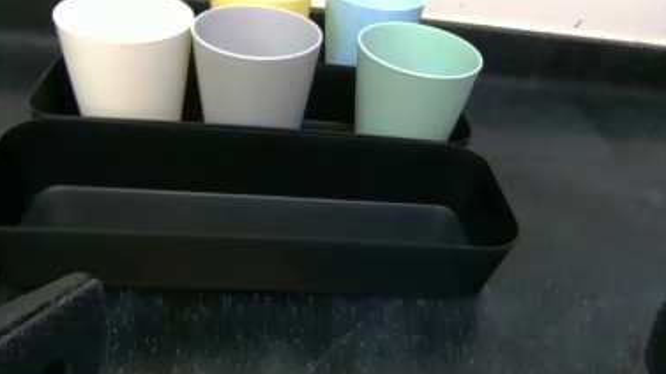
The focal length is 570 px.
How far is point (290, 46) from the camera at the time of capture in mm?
353

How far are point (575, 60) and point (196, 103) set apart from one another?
1.135 ft

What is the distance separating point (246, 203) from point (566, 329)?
0.18m

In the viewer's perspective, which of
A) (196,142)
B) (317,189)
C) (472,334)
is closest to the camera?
(472,334)

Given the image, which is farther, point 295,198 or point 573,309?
point 295,198

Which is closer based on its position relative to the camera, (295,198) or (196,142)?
(196,142)

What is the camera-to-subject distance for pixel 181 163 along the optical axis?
1.065ft

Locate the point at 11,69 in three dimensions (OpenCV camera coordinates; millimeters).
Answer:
(-242, -89, 431)

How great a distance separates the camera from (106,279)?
0.887ft

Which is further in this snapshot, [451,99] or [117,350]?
[451,99]

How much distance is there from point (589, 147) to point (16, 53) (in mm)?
459

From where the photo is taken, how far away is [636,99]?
538 mm

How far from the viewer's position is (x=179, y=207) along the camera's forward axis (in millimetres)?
326

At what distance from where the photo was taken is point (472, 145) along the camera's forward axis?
0.42 meters

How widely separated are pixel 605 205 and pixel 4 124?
40.3 centimetres

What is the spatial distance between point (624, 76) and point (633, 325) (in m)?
0.31

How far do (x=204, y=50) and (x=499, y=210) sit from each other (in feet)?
0.60

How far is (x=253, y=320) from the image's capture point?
274 mm

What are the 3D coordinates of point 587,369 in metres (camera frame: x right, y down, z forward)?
(0.121, 0.086, 0.274)

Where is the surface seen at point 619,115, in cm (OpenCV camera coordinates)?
(25.9, -6.5, 50.6)

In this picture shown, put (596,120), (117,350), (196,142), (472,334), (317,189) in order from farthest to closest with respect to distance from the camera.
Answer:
(596,120)
(317,189)
(196,142)
(472,334)
(117,350)

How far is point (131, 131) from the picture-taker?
31.0 centimetres

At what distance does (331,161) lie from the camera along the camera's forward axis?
331 mm
